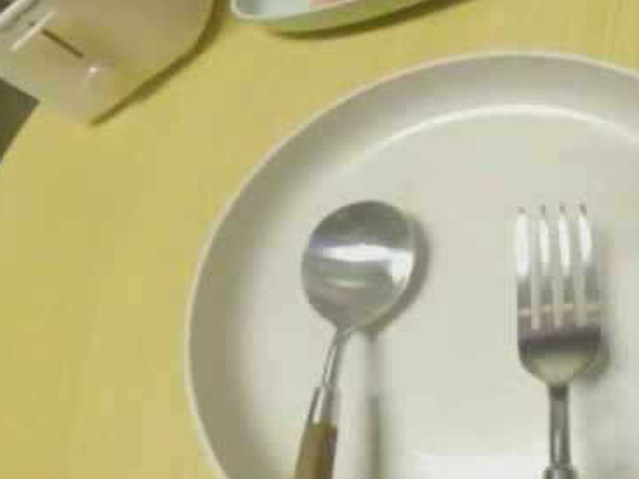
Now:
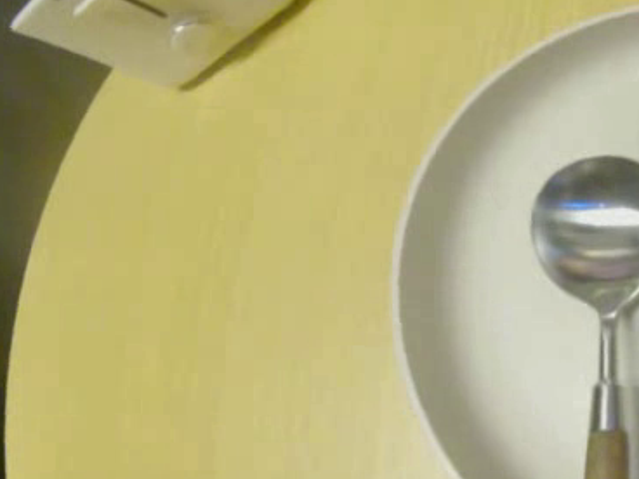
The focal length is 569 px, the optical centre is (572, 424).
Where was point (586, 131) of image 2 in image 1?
[363, 177]
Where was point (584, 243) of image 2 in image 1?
[336, 275]
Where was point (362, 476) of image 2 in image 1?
[172, 468]
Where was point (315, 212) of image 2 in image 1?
[167, 244]
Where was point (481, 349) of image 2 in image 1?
[259, 362]
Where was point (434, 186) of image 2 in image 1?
[238, 226]
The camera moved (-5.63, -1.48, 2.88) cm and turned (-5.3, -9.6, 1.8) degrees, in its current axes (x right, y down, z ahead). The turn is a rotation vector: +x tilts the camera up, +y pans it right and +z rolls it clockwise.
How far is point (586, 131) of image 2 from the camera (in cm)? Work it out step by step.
In image 1: (363, 177)
Lens distortion: too large to triangulate
Estimated depth ≈ 16.6 cm
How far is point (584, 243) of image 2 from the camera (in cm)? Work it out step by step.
In image 1: (336, 275)
Lens distortion: too large to triangulate
Estimated depth ≈ 15.8 cm
